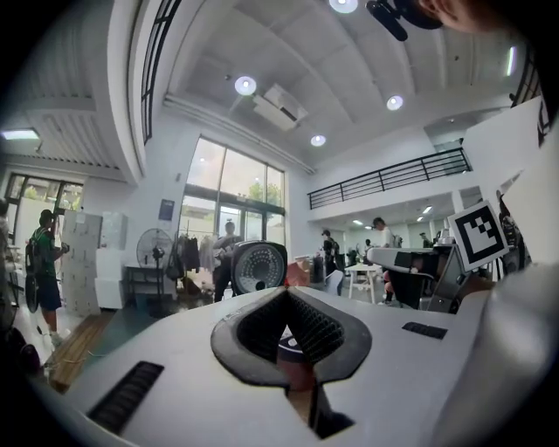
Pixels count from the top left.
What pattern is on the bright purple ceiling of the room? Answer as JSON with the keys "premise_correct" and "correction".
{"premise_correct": false, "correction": "The ceiling is white or light grey, not bright purple."}

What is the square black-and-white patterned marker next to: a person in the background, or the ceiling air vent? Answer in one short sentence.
The square marker is next to a person in the background.

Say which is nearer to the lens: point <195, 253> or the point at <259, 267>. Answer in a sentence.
The point at <259, 267> is the nearer one.

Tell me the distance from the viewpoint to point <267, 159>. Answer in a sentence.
I'd say 4.59 metres.

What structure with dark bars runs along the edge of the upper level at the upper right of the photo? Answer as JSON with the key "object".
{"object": "railing"}

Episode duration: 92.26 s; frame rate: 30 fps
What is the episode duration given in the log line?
92.26 s

